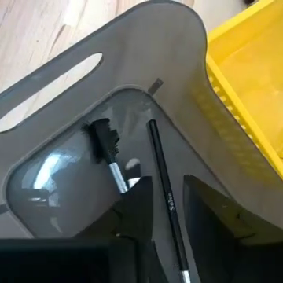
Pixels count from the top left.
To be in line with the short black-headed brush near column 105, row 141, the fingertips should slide 0.038 m left.
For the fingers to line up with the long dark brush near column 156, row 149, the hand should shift 0.004 m left.
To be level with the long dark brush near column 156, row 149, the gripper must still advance 0.074 m.
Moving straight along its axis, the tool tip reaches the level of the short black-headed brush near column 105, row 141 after 0.064 m.
